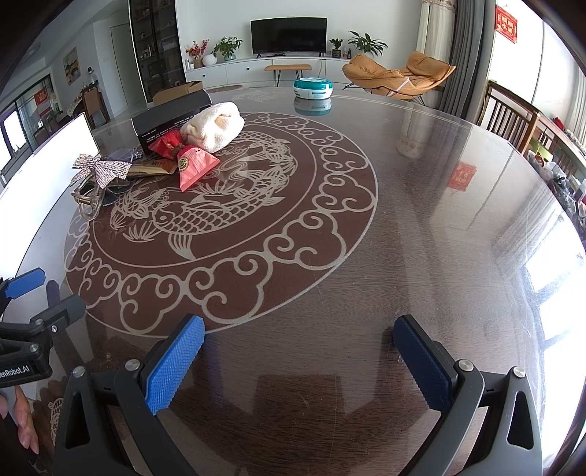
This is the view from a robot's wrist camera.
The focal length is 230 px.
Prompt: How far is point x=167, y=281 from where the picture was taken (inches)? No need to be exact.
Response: 5 in

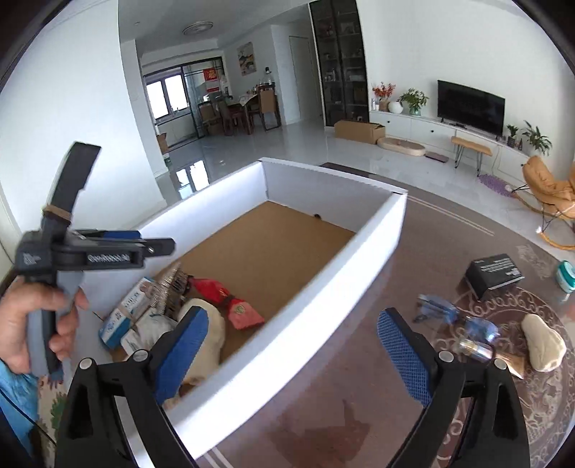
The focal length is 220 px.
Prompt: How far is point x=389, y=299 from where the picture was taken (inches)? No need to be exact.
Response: 10 in

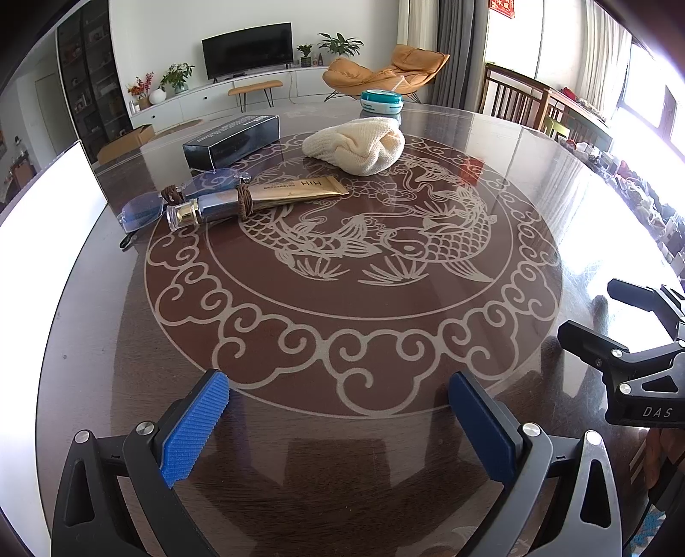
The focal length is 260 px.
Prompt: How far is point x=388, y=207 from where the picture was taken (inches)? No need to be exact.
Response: 8 in

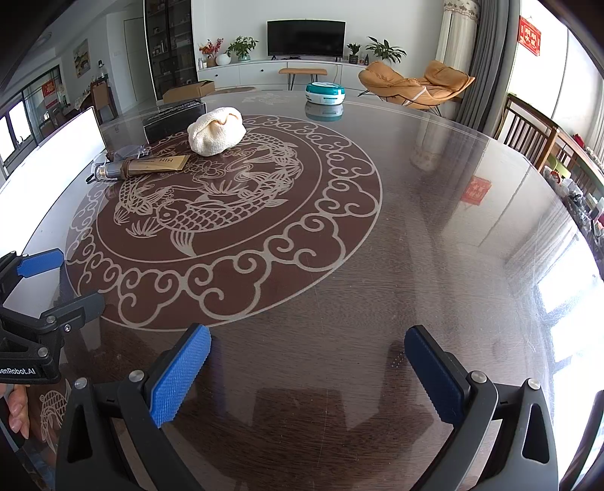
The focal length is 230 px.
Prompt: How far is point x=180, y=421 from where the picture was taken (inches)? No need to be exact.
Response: 3 in

